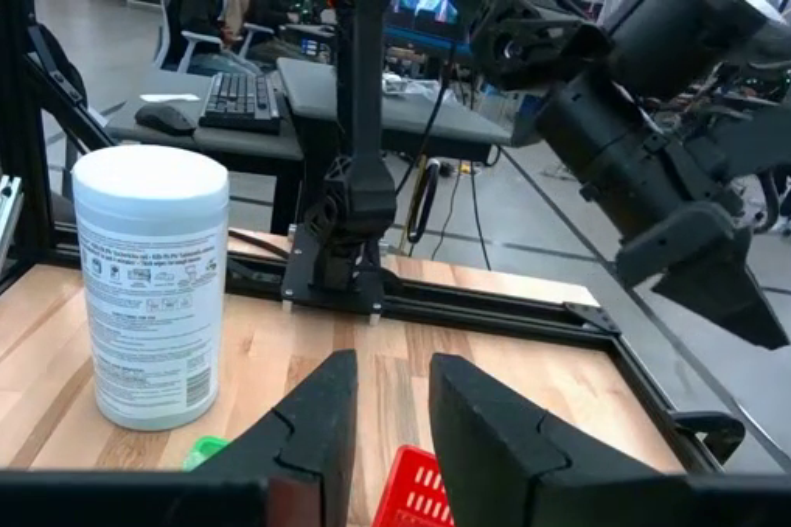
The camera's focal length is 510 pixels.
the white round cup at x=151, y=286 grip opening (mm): 100
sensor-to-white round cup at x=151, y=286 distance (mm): 355
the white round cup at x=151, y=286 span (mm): 230
